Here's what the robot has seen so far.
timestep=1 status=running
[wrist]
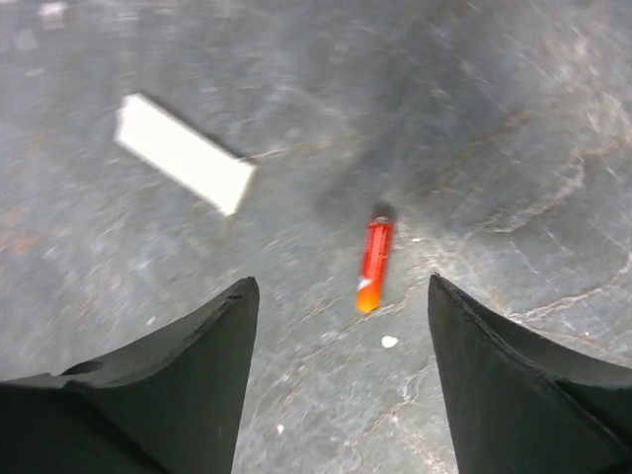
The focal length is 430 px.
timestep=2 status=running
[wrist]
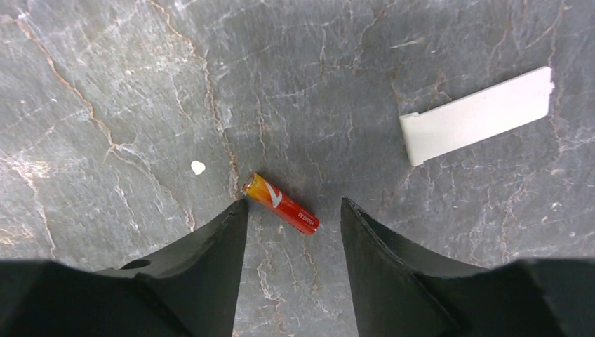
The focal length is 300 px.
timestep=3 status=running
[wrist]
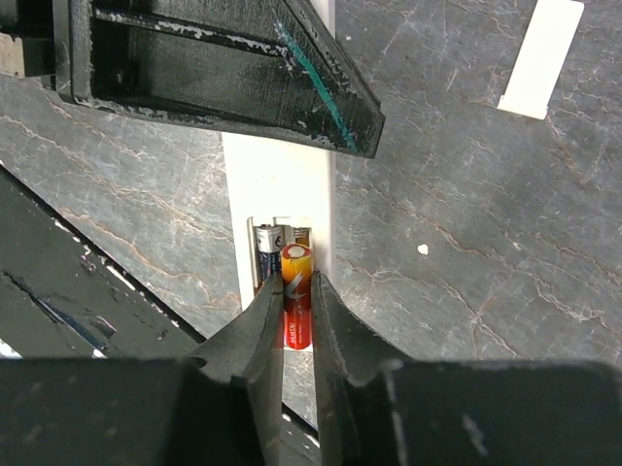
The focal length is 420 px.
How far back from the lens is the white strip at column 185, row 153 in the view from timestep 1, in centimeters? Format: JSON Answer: {"estimate_cm": 19.0}
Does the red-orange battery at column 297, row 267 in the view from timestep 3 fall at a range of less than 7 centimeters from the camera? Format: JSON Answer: {"estimate": false}
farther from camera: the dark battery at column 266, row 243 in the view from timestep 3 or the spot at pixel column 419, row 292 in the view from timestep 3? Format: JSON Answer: {"estimate": "spot at pixel column 419, row 292 in the view from timestep 3"}
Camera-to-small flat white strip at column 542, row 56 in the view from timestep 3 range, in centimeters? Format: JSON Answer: {"estimate_cm": 23.3}
